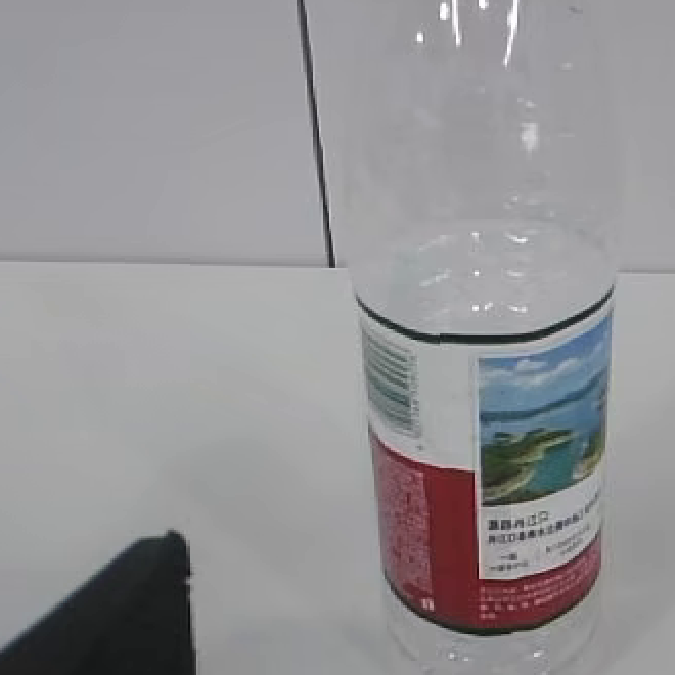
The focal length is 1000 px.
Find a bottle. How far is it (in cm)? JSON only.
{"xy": [481, 183], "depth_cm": 20.7}
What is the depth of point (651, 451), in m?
0.382
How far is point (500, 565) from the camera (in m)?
0.250
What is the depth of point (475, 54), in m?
0.196
